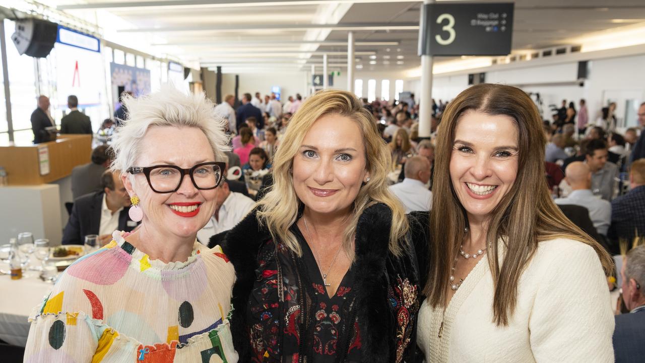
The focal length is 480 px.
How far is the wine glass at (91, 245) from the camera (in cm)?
344.3
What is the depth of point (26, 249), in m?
3.465
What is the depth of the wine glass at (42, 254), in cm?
343.6
